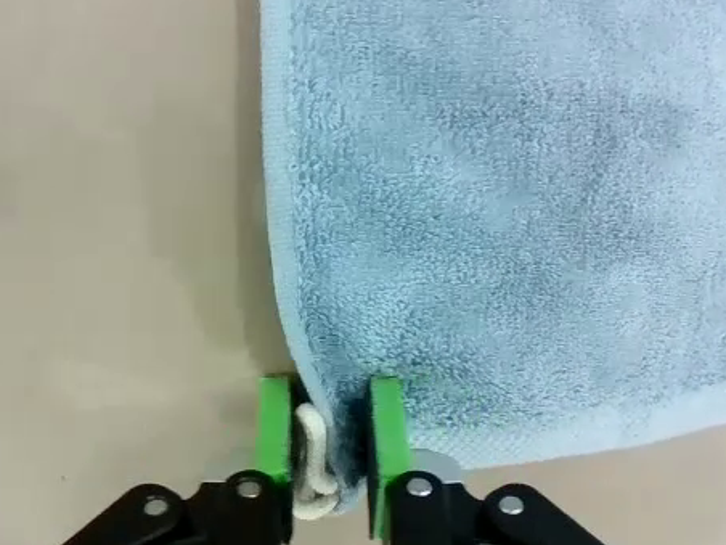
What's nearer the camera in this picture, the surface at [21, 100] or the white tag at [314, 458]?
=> It's the surface at [21, 100].
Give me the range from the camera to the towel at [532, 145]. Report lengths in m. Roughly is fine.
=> I'd estimate 0.14 metres.
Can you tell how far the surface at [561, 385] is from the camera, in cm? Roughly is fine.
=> It's about 16 centimetres away.
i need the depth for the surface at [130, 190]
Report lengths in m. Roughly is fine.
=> That's 0.13 metres.
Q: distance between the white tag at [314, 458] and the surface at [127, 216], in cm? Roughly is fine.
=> Somewhere around 8 centimetres.
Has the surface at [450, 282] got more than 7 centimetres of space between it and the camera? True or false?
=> True.
